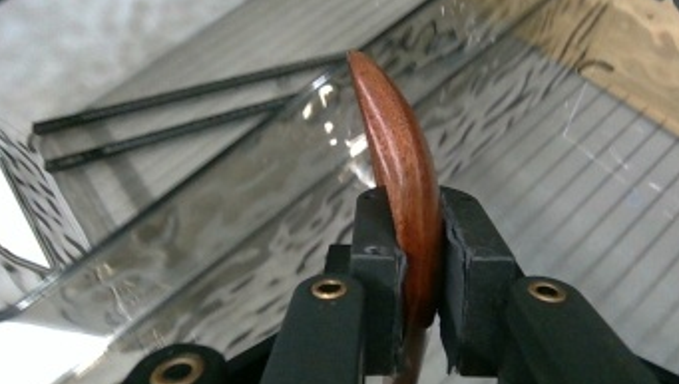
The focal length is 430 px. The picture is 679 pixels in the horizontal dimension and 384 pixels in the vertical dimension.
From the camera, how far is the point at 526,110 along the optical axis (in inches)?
8.03

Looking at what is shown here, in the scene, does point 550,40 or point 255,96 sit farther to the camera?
point 255,96

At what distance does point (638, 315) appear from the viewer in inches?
6.24

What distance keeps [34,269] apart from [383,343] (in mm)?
149

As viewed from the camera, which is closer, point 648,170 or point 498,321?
point 498,321

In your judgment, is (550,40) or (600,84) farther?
(600,84)

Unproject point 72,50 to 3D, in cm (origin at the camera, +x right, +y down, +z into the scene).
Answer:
(-14.1, -7.5, 23.9)

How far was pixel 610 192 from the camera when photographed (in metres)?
0.183

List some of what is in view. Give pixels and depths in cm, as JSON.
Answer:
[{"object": "reddish wooden spoon", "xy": [401, 168], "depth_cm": 8.1}]

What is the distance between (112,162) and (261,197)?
0.133 metres

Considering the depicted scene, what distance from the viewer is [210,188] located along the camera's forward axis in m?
0.134

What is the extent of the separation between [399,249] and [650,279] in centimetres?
14.5

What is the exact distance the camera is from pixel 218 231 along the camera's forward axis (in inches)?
5.68

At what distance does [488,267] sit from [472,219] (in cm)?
1.5

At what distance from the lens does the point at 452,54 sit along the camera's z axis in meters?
0.168

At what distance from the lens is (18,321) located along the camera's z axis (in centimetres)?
12.3

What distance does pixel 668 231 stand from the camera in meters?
0.171

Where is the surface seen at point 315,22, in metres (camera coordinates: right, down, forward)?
(-0.014, -0.101, 0.259)
